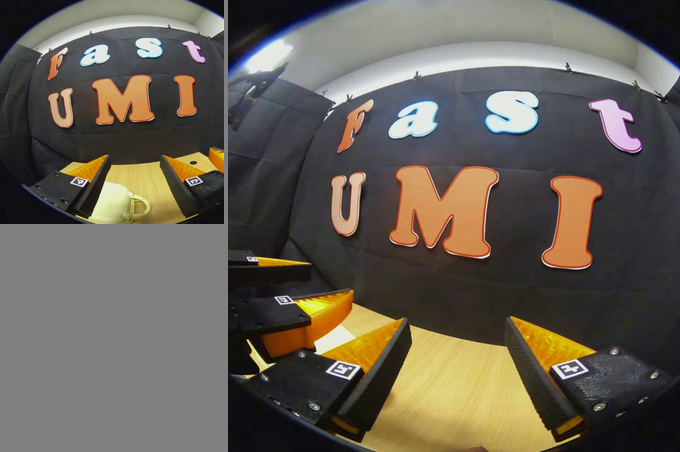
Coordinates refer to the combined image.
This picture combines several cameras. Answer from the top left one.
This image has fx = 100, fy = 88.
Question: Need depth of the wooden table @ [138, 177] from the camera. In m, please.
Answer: 0.467

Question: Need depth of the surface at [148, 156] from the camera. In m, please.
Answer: 0.599

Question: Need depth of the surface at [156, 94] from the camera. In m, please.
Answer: 0.552

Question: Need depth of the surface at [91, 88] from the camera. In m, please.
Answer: 0.641

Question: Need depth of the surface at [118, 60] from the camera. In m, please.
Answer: 0.579

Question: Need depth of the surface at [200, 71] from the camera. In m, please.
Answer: 0.431

